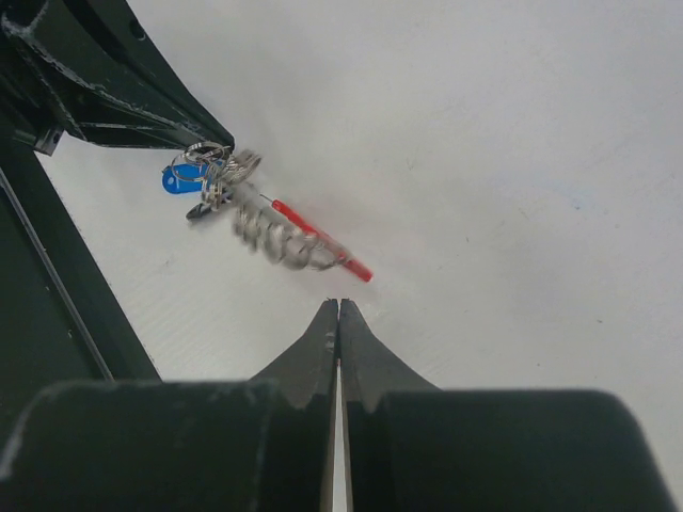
Input: Is the gap between the camera and the spot at pixel <359, 111> smaller than 20 centimeters?
Output: No.
Input: Is the gap between the camera and the spot at pixel <296, 54> smaller than 10 centimeters?
Output: No.
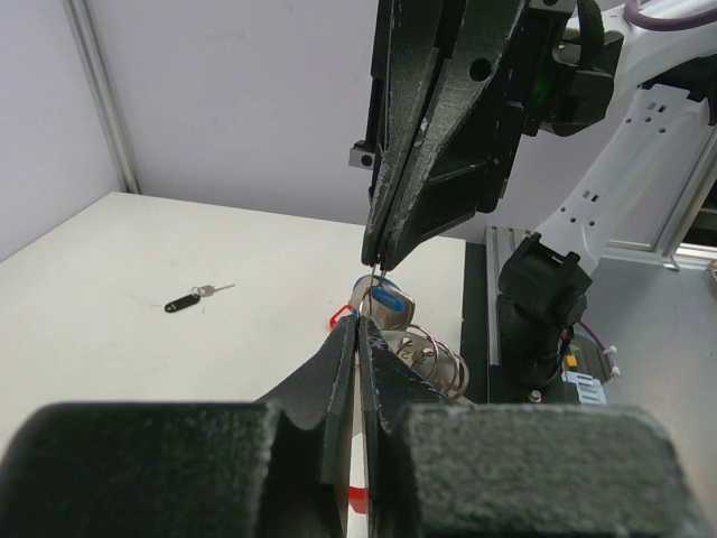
Input: Is the gap between the camera and the spot at pixel <193, 299> smaller than 29 centimeters?
Output: No.
Input: Is the gap between the camera and the spot at pixel <396, 113> smaller than 9 centimeters?
Output: No.
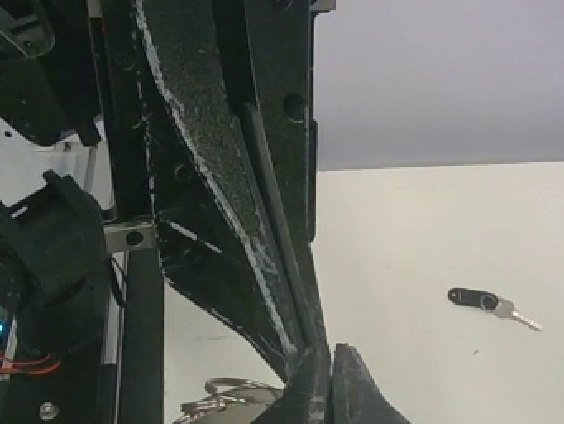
Input: Is the gap between the camera and the spot at pixel <272, 125> smaller than 30 centimeters?
Output: Yes.
Input: Is the gap between the camera and the spot at pixel <336, 183> smaller than 98 centimeters?
Output: Yes.
